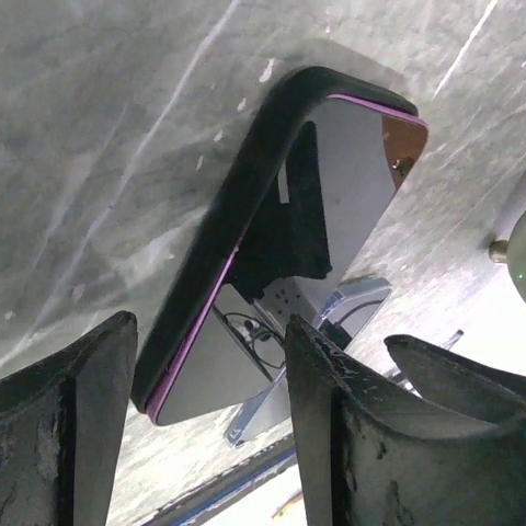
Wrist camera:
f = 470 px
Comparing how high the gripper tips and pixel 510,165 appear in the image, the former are lower.
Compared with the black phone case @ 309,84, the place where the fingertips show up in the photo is lower.
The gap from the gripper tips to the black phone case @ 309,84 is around 3.0 in.
